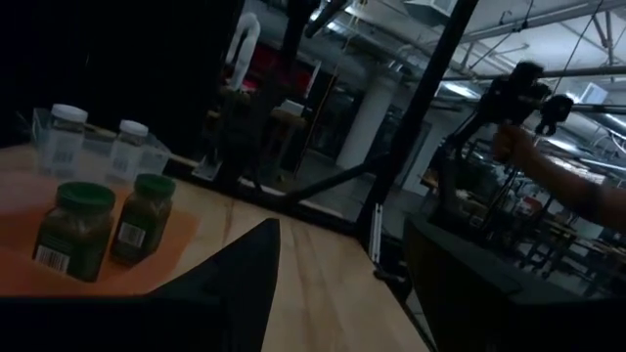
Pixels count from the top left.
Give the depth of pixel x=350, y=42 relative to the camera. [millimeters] 4802 mm
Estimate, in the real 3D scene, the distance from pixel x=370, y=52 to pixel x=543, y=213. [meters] 3.210 m
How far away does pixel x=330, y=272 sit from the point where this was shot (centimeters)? 57.6 cm
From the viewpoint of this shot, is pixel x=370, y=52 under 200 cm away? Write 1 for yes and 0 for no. 0
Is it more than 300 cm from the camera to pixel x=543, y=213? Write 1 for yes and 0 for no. 1
